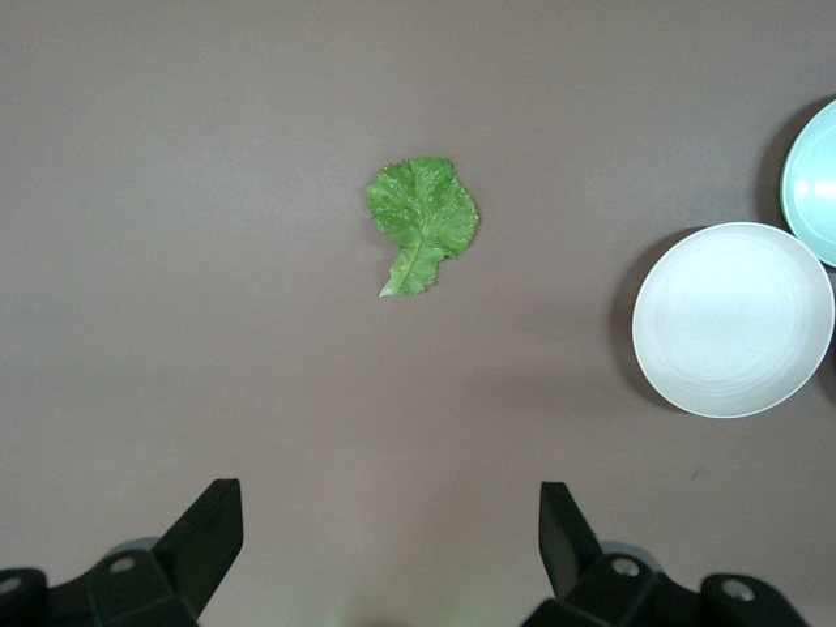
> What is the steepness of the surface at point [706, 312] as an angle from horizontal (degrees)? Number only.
2
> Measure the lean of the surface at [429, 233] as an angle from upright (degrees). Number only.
84
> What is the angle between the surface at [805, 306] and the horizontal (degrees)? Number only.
27
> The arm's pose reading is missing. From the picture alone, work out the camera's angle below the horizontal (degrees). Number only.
82
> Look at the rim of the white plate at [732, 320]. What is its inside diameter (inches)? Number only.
8
